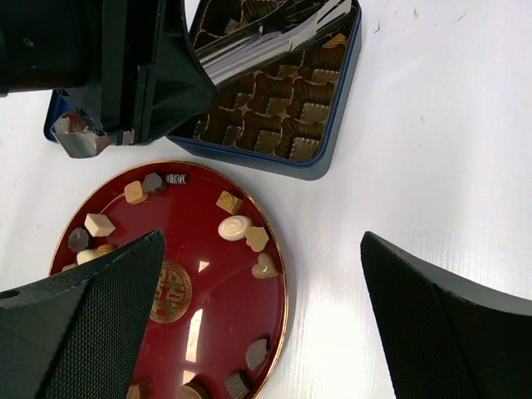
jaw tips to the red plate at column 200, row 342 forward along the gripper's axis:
2.4 centimeters
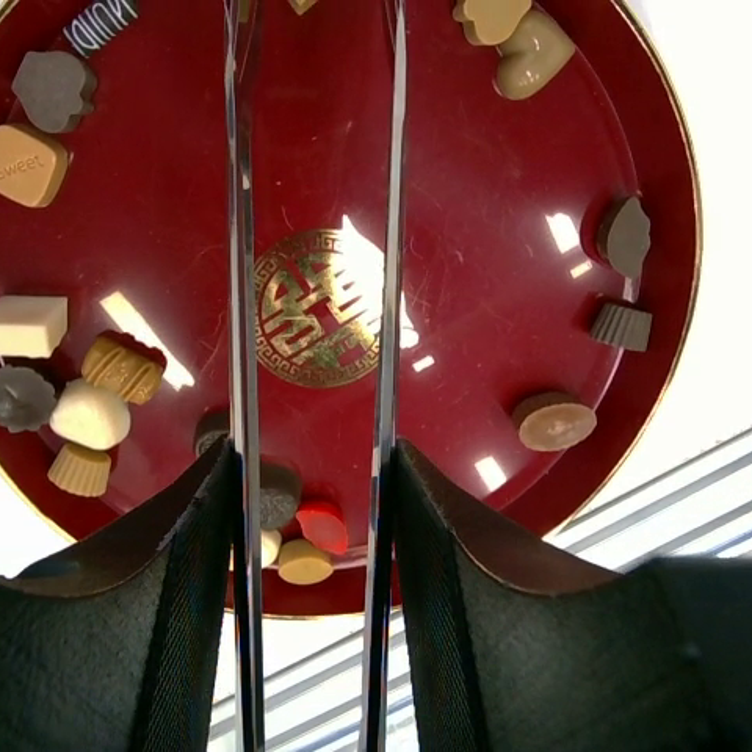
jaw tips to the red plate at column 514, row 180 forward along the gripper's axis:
13.7 centimeters
